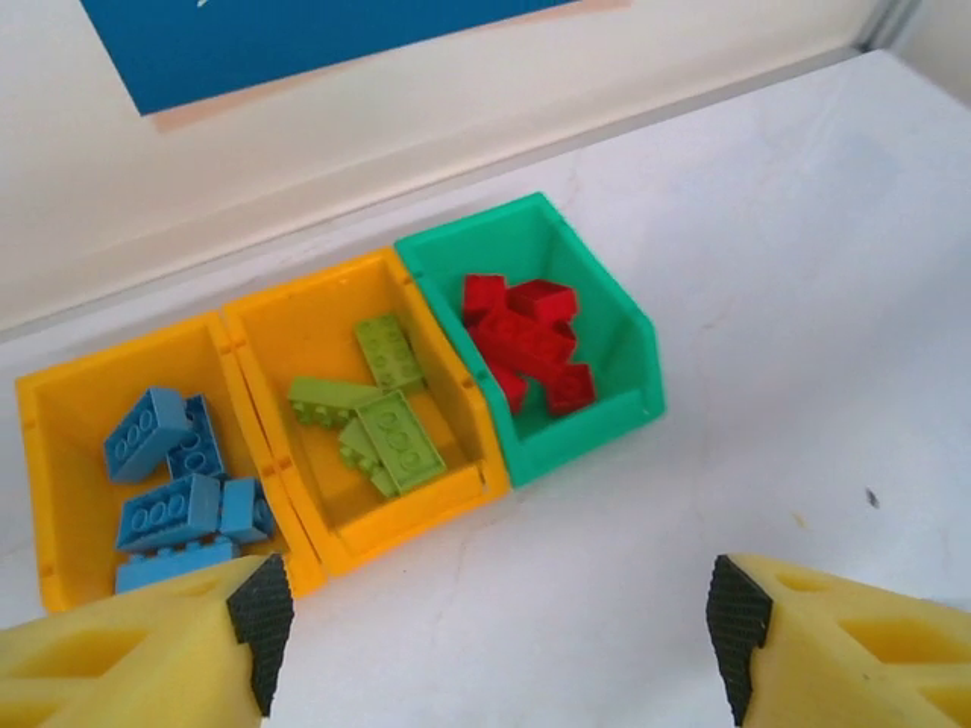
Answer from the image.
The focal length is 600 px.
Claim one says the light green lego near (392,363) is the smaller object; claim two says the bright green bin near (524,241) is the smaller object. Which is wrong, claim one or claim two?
claim two
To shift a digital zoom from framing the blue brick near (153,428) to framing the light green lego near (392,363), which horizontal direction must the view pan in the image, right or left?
right
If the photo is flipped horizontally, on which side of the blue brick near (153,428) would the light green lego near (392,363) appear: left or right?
left
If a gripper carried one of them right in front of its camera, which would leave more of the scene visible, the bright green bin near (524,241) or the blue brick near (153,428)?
the blue brick
